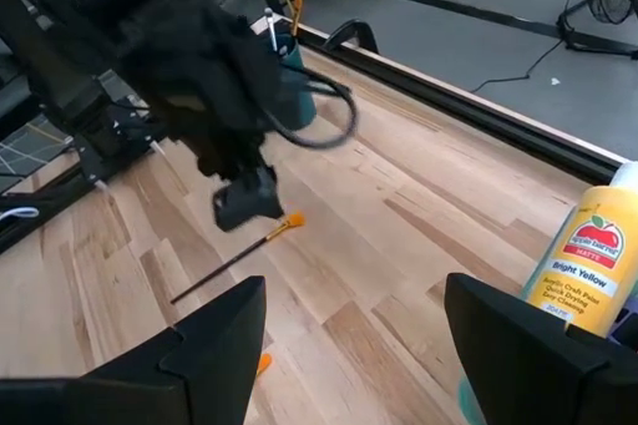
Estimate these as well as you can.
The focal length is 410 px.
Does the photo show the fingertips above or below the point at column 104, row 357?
Above.
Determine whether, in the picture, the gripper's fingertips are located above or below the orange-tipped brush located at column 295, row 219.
Below.
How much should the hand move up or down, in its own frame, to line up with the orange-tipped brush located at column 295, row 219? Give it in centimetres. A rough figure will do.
Down by 11 centimetres.
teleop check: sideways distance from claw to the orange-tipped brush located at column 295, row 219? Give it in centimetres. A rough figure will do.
Left by 4 centimetres.
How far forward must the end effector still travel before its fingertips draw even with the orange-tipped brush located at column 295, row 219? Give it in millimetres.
343 millimetres.
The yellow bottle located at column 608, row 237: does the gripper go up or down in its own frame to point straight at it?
Down.
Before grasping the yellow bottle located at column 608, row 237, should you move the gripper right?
Yes.
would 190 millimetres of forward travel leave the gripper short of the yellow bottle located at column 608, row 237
No.
